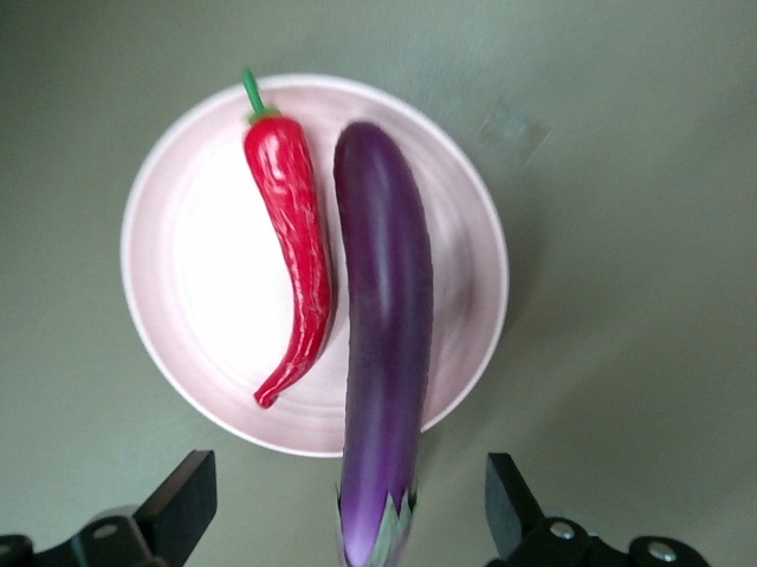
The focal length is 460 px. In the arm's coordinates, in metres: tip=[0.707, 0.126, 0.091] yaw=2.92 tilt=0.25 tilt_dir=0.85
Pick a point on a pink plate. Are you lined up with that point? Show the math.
Pink plate: at (191, 272)
Where the gripper would land: (372, 390)
Offset right in the picture ≈ -0.107 m
Offset up in the picture ≈ 0.043 m
Picture right, in the arm's axes = (cos(yaw), sin(yaw)) = (cos(2.92), sin(2.92)) = (-0.976, 0.220)
Picture up, in the arm's axes = (-sin(yaw), cos(yaw)) = (-0.220, -0.976)
Move = offset right * picture right + offset up * picture up = -0.107 * (-0.976, 0.220) + 0.043 * (-0.220, -0.976) = (0.095, -0.066) m
Target = tip + move = (0.707, 0.126) + (0.095, -0.066) = (0.802, 0.060) m
Length of the move = sqrt(0.095^2 + (-0.066)^2) = 0.116 m
Lined up (within 0.02 m)? 0.116 >= 0.02, so no
